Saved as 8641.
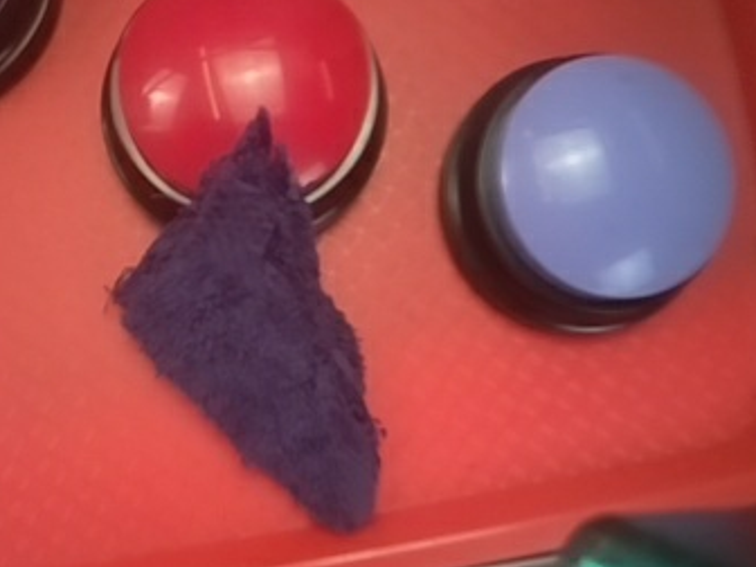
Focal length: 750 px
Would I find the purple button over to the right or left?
right

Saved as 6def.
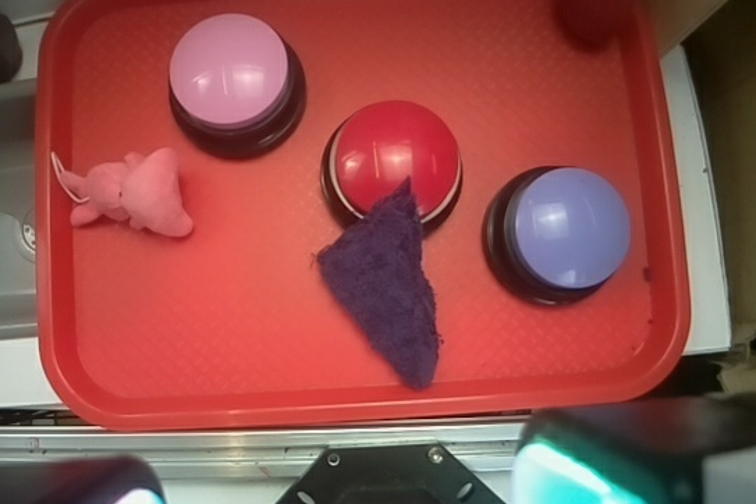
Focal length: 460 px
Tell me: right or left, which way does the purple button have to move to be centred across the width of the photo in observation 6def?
right

